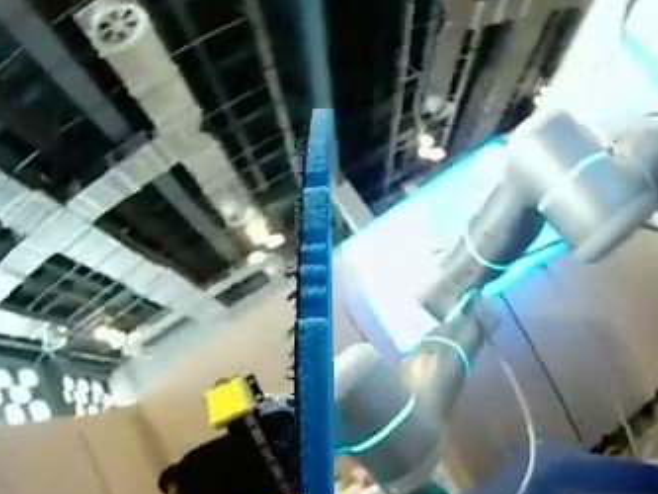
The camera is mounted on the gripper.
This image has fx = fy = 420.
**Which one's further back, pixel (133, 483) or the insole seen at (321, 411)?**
Pixel (133, 483) is the more distant one.

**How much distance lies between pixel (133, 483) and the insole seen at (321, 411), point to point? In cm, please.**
295.7 centimeters or so.

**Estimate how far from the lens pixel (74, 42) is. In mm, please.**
About 3287 millimeters from the camera.

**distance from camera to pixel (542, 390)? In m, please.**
Looks like 2.023 meters.

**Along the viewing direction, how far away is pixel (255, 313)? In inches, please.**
Close to 100.5 inches.

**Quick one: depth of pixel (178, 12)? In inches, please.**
I'd estimate 149.2 inches.

